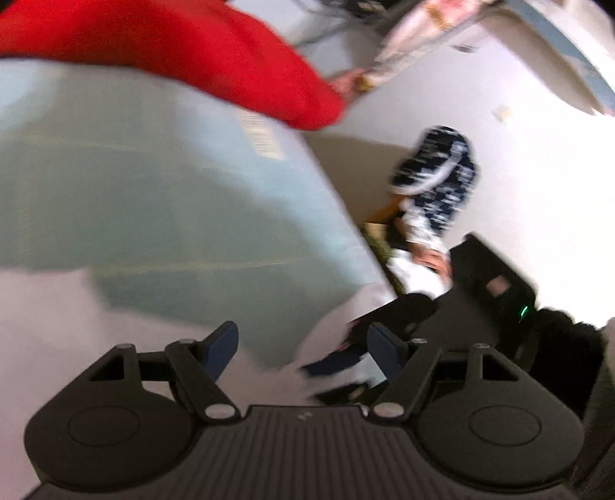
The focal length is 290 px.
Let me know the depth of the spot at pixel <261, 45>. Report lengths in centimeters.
48.4 cm

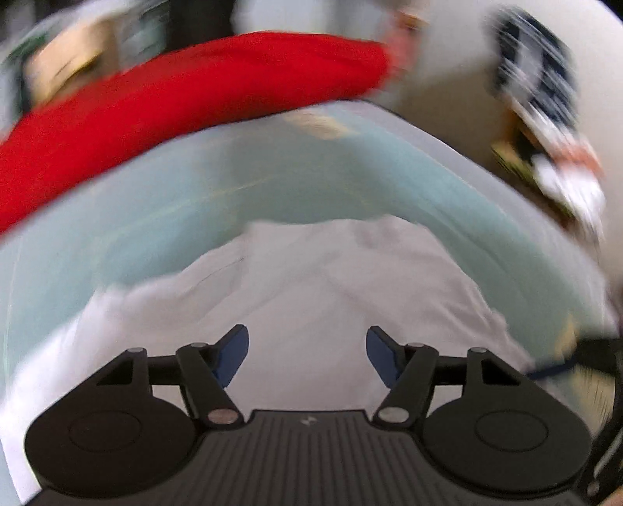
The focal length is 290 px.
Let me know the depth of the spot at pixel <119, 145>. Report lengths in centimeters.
36.7 cm

